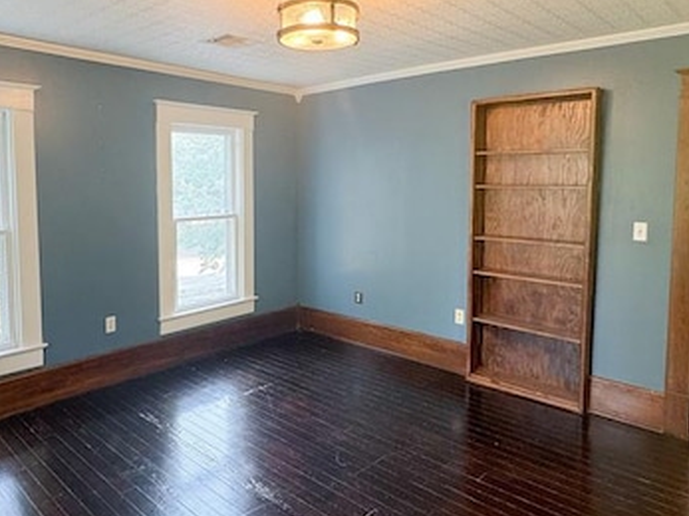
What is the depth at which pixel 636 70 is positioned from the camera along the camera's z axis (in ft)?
11.2

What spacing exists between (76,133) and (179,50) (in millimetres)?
970

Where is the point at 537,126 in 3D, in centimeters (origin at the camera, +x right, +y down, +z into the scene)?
(138, -99, 392)

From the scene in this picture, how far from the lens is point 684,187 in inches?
131

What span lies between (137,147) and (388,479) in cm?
296

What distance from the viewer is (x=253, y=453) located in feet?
9.99

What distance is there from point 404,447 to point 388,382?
1008 millimetres

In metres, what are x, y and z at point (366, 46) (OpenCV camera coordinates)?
(0.13, -1.48, 3.56)

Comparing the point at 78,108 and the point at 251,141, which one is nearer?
the point at 78,108

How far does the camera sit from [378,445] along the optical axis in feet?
10.5

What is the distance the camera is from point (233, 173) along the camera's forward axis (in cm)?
481

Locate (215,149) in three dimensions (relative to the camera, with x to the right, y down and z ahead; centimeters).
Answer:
(-122, -101, 468)

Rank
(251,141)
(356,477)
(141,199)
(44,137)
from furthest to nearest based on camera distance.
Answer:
(251,141) → (141,199) → (44,137) → (356,477)

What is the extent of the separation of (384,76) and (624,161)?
6.60ft

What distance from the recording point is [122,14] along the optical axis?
8.92 ft

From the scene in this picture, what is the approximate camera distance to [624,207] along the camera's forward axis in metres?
3.57

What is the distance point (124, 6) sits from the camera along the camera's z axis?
2584 mm

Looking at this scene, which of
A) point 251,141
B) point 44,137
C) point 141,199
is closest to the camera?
point 44,137

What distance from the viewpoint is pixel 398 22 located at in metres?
3.01

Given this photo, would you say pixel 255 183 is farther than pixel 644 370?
Yes

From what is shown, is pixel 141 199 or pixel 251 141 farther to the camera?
pixel 251 141

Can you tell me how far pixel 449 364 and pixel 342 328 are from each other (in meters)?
1.14

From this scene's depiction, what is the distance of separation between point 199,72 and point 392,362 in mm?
2983
